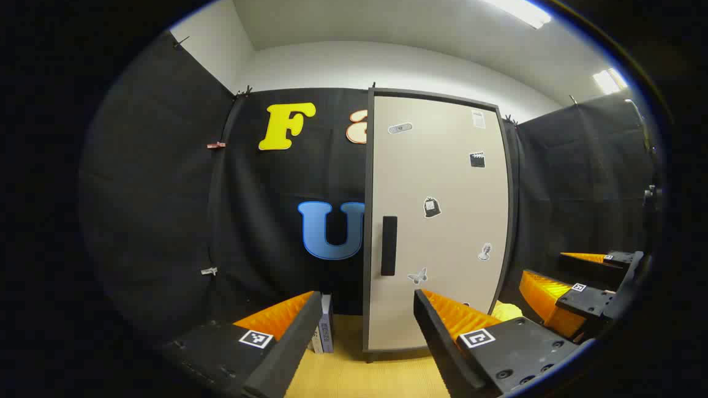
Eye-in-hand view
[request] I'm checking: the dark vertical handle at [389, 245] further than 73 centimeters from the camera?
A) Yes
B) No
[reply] B
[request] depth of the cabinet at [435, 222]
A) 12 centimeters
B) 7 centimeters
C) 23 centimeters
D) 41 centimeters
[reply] D
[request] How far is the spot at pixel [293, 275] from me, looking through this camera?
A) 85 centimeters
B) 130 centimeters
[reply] A
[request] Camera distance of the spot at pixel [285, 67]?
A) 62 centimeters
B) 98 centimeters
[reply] B
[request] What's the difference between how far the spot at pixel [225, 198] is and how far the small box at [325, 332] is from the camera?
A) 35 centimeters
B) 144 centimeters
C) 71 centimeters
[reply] A
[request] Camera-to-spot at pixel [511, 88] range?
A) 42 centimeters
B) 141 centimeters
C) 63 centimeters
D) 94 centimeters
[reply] D
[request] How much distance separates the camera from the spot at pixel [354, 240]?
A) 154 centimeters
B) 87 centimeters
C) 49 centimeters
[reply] B
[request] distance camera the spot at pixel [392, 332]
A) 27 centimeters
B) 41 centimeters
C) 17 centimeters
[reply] B
